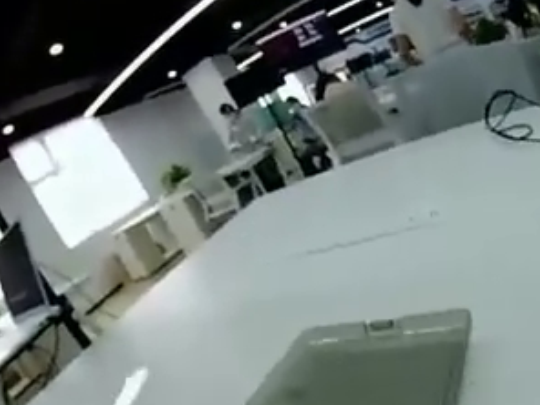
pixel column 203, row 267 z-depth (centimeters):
89.7
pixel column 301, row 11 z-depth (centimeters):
556.5
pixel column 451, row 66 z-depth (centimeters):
102.1
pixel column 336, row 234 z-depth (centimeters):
66.1
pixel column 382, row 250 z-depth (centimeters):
51.7
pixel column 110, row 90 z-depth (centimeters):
513.0
